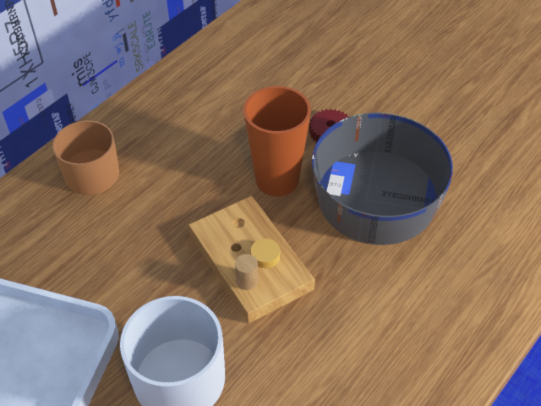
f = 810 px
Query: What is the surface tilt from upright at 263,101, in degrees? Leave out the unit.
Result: 6
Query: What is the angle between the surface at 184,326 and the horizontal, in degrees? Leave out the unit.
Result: 88
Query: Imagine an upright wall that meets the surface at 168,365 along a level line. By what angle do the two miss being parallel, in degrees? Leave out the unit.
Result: 90
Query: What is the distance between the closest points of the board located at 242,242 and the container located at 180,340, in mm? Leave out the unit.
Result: 41
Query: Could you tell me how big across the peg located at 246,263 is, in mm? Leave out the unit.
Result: 21
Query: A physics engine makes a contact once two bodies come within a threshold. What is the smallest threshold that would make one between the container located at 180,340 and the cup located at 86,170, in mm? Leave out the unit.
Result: 192
